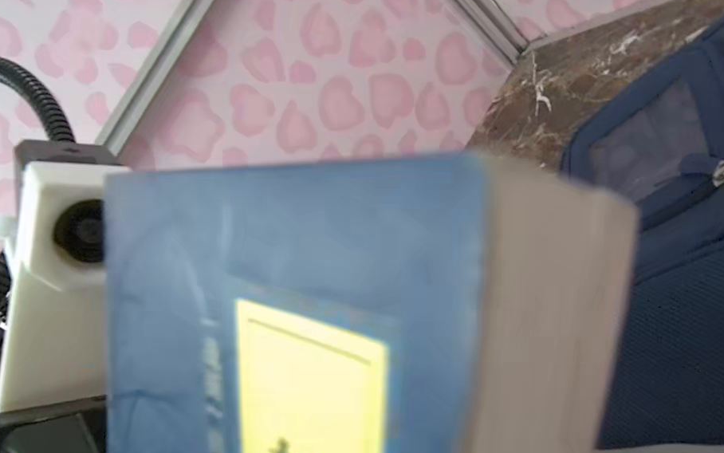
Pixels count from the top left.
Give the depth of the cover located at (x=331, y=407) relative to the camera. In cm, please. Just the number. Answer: 5.6
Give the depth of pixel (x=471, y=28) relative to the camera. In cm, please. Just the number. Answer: 86.9
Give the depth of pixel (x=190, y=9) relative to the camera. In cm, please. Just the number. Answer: 70.8
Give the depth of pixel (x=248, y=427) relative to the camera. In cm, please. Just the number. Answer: 7.0
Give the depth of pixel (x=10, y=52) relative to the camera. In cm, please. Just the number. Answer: 66.2
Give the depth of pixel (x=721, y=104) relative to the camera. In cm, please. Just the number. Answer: 37.0
